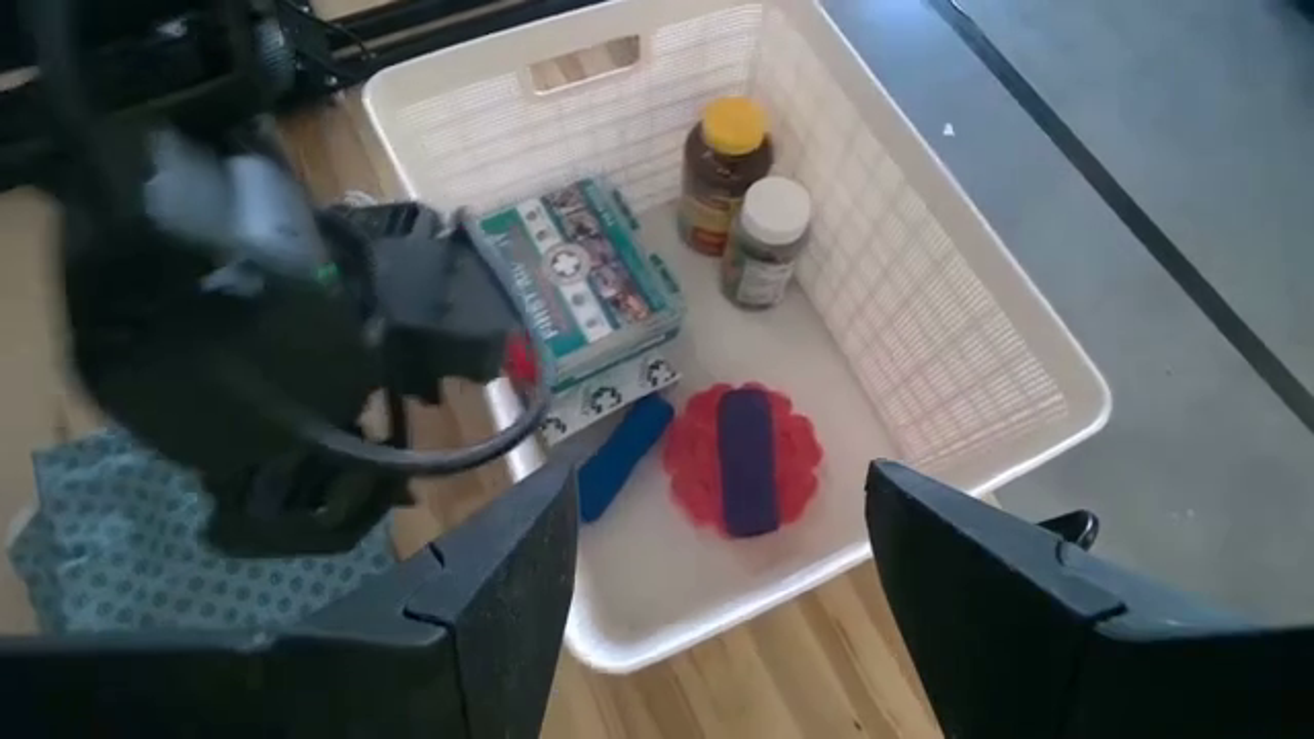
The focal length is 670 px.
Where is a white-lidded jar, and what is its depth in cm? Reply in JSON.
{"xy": [768, 235], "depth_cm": 49.7}
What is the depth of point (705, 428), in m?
0.52
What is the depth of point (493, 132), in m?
0.46
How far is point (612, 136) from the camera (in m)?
0.52
